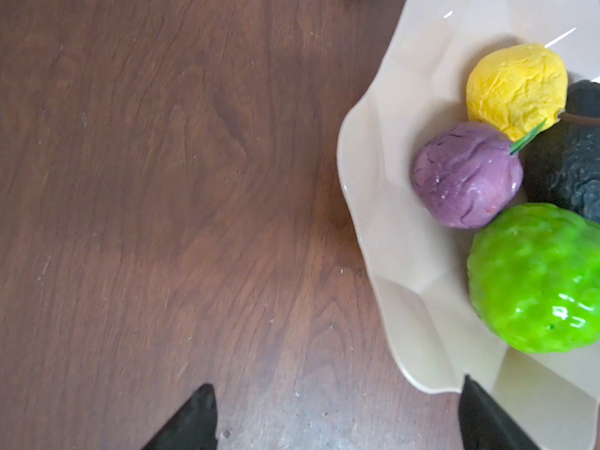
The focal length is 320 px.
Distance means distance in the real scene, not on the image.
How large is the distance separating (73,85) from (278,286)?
0.526 ft

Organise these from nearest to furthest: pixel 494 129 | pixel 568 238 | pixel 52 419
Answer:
pixel 568 238
pixel 494 129
pixel 52 419

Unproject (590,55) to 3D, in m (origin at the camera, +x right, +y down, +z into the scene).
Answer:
(0.203, -0.111, 0.198)

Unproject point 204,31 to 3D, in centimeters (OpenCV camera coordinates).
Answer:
(-5.9, -11.4, 20.9)

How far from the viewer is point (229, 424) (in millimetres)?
201

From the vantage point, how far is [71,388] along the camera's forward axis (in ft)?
0.639

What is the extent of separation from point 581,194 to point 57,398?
309 millimetres

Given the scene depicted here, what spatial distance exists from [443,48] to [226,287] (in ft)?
0.617

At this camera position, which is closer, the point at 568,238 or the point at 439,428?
the point at 568,238

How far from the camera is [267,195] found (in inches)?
8.21

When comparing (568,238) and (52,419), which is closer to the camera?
(568,238)

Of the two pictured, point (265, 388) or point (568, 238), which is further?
point (265, 388)

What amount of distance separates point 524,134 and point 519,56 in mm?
45

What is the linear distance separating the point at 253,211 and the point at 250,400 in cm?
10.5

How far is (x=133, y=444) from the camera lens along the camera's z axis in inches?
7.73

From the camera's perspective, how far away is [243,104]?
0.687 ft

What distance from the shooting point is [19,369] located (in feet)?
0.633

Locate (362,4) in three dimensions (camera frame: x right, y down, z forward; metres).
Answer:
(0.045, -0.146, 0.220)

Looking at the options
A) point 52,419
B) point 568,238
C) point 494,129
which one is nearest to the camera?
point 568,238

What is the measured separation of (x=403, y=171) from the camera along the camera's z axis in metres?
0.198

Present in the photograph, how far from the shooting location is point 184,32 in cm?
20.8

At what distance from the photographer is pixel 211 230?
0.672ft

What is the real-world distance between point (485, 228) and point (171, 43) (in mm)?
216
